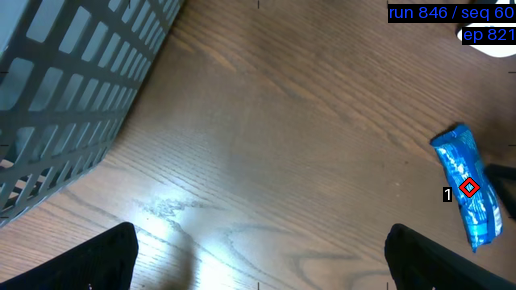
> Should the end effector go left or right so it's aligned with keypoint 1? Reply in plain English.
The side of the gripper that keypoint 1 is on is the right.
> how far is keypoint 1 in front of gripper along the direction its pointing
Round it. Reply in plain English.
For the fingertips to be even with keypoint 1, the arm must advance 0.25m.
